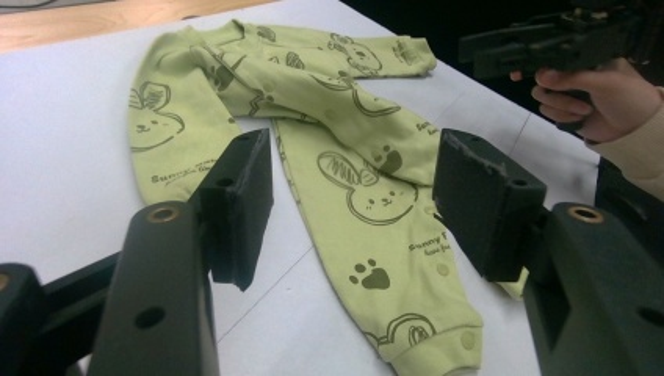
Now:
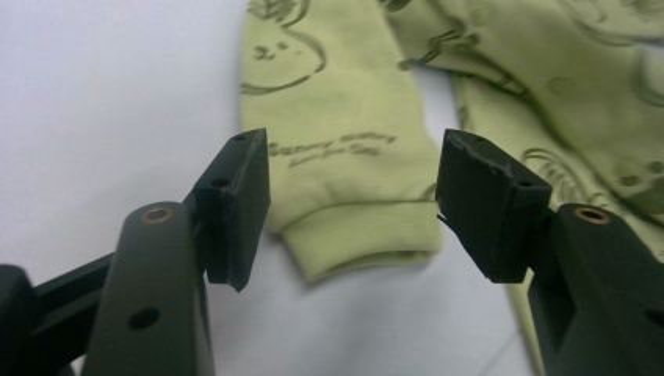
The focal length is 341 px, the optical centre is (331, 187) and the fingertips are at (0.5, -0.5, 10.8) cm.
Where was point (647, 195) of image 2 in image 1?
[386, 164]
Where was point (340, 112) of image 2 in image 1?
[195, 152]
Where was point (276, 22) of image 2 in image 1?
[150, 109]
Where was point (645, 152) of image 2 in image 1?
[380, 142]
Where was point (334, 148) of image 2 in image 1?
[190, 170]
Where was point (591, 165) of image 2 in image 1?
[361, 155]
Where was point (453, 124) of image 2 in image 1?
[274, 147]
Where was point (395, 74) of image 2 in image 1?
[227, 126]
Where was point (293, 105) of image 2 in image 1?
[165, 154]
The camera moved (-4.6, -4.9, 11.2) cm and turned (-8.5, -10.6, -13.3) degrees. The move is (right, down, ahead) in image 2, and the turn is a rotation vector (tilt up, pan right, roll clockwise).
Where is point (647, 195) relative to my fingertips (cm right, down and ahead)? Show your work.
Match in image 1: (386, 164)
Lens distortion: small
Corrected for the turn = (386, 164) rotated by (8.5, 10.6, 13.3) degrees = (465, 132)
Shift in x = 465 - 647 = -182 px
Pixels from centre = 465 - 331 = 134 px
Depth = (focal length * move right - pixels from centre * move ahead) / shift = (341 * (-4.6) - 134 * 11.2) / (-182) = (-1568.6 - 1500.8) / (-182) = -3069.4 / (-182) = 16.9 cm
Right of the camera = (x - centre x) * depth / focal length = (647 - 331) * 16.9 / 341 = 15.7 cm
Down from the camera = (y - centre y) * depth / focal length = (195 - 187) * 16.9 / 341 = 0.4 cm
Offset = (right, down, depth) - fingertips = (15.7, 0.4, 16.9) - (0.5, -0.5, 10.8) = (15.2, 0.9, 6.1) cm
Between the fingers? no
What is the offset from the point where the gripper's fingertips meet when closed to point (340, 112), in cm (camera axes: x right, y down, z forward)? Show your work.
Match in image 1: (195, 152)
Lens distortion: small
Corrected for the turn = (195, 152) rotated by (8.5, 10.6, 13.3) degrees = (277, 80)
Shift in x = 277 - 340 = -63 px
Pixels from centre = 277 - 331 = -54 px
Depth = (focal length * move right - pixels from centre * move ahead) / shift = (341 * (-4.6) - (-54) * 11.2) / (-63) = (-1568.6 - (-604.8)) / (-63) = -963.8 / (-63) = 15.3 cm
Right of the camera = (x - centre x) * depth / focal length = (340 - 331) * 15.3 / 341 = 0.4 cm
Down from the camera = (y - centre y) * depth / focal length = (112 - 187) * 15.3 / 341 = -3.4 cm
Offset = (right, down, depth) - fingertips = (0.4, -3.4, 15.3) - (0.5, -0.5, 10.8) = (-0.1, -2.9, 4.5) cm
Between the fingers? no
